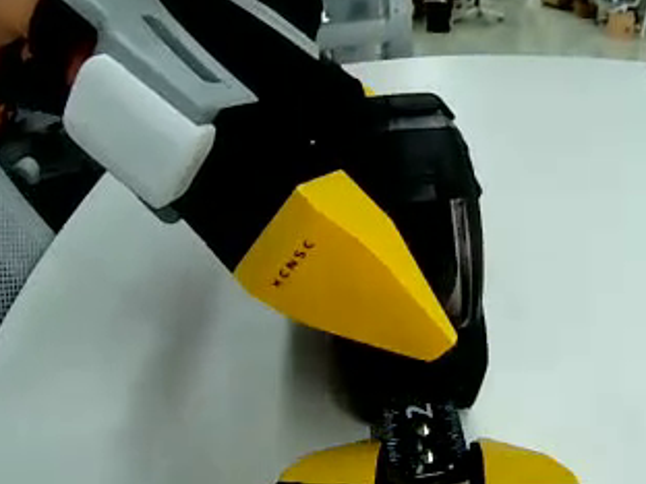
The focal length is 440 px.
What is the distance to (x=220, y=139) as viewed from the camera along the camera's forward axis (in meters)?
0.079

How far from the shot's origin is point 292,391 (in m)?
0.165

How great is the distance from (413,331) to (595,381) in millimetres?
102

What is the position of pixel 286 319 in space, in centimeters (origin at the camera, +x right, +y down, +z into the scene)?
(-1.7, 3.5, 19.7)

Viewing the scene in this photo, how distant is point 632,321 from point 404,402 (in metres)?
0.113

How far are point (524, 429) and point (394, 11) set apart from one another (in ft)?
3.352

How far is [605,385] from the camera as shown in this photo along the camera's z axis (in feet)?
0.441

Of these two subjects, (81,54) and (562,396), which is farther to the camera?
(562,396)

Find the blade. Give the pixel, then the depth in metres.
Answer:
[419,437], 0.111 metres

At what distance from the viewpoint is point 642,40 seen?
3.075 m

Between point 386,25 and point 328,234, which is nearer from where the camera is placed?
point 328,234

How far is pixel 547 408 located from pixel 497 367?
2.7 centimetres

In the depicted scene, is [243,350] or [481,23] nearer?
[243,350]

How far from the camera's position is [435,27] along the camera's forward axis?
3.700 m

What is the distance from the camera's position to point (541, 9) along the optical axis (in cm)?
410.9

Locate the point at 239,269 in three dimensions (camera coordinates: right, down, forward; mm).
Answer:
(-17, 6, 87)

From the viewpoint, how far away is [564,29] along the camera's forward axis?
343.4cm

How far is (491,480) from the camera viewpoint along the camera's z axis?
0.077 meters
